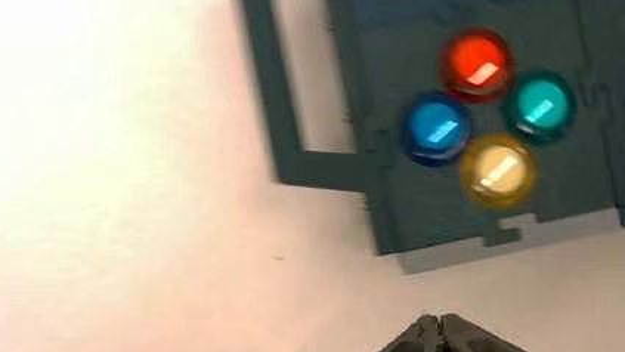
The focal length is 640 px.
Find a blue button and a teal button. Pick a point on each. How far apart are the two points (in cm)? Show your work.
Blue button: pixel (438, 124), depth ~ 27.7 cm
Teal button: pixel (541, 105), depth ~ 27.8 cm
Difference in the image plane ~ 4.6 cm
Depth difference = 27.8 - 27.7 = 0.1 cm
Distance = sqrt(difference in the image plane**2 + depth difference**2) = sqrt(4.6**2 + 0.1**2) = 4.6 cm
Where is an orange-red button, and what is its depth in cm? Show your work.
Position in the image: (476, 58)
Edges: (477, 30), (477, 99)
Apparent span = 99 - 30 = 69 px
Physical span ~ 3.0 cm
Depth = focal length * physical span / apparent span = 640 * 3.0 / 69 = 27.8 cm
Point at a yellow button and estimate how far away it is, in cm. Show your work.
Position in the image: (498, 164)
Edges: (461, 170), (535, 170)
Apparent span = 535 - 461 = 74 px
Physical span ~ 3.3 cm
Depth = focal length * physical span / apparent span = 640 * 3.3 / 74 = 28.5 cm
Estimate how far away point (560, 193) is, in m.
0.288
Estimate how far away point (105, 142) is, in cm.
36.8
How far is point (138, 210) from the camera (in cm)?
36.9
